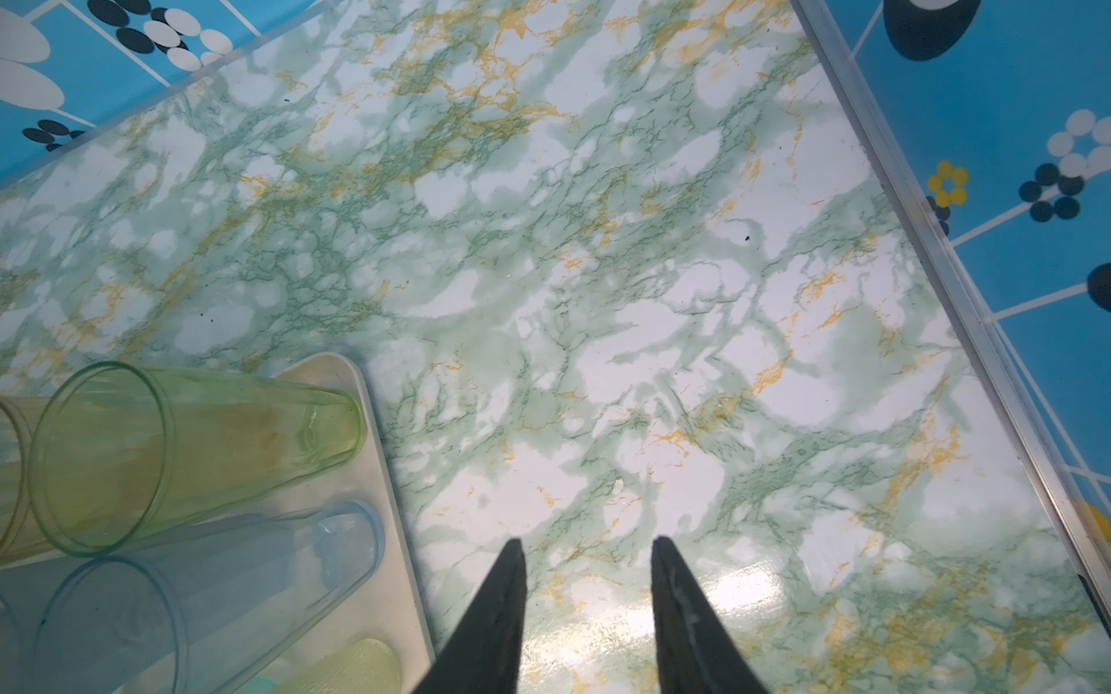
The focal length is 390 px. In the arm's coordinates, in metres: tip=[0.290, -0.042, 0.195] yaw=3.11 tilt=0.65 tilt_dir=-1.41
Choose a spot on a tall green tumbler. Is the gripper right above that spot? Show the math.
Tall green tumbler: pixel (156, 446)
Spot straight below the gripper: (615, 463)
Offset right in the image ≈ -0.197 m
Offset up in the image ≈ 0.018 m
Image right, in the arm's axes = (cos(yaw), sin(yaw)) = (cos(3.11), sin(3.11)) = (-1.000, 0.032)
Image up, in the arm's axes = (-sin(yaw), cos(yaw)) = (-0.032, -1.000)
Move = offset right × image right + offset up × image up = -0.197 × (-1.000, 0.032) + 0.018 × (-0.032, -1.000) = (0.196, -0.024) m
Goal = tip + move = (0.290, -0.042) + (0.196, -0.024) = (0.486, -0.066) m
Distance to move = √(0.196² + (-0.024)²) = 0.197 m
Lined up (within 0.02 m)? 0.197 ≥ 0.02, so no
